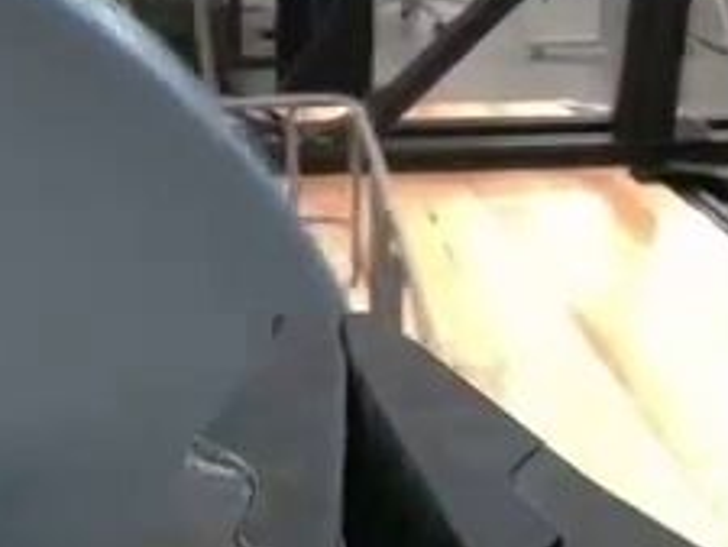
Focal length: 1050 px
Input: Report the point-to-point distance between point (228, 496) and point (160, 79). (Unit: cm) A rough figure will do. Tell me briefly.
Output: ~7 centimeters
Input: Along the viewing direction, how far away is point (422, 192), in cm? A rough figure will do. Answer in a sentence.
Output: I'd say 76 centimeters.
Input: Tell me how far into the scene point (464, 487) sits, measured from the camera. (Unit: cm) A rough figure will do. Tell me briefly.
Output: Roughly 7 centimeters from the viewpoint.
Input: How far away from the viewer does point (651, 318) sit, in cm? A rough figure will do. Tell me briefly.
Output: 58 centimeters or so.
Input: For my depth test, please say which of point (490, 513) and point (160, 79) is the farther object. Answer in a sentence.
Output: Point (160, 79) is further away.
Input: Roughly how much farther back than point (228, 496) is point (561, 432), in cm? A rough figure will do. Tell me briefly.
Output: 41 centimeters, approximately.
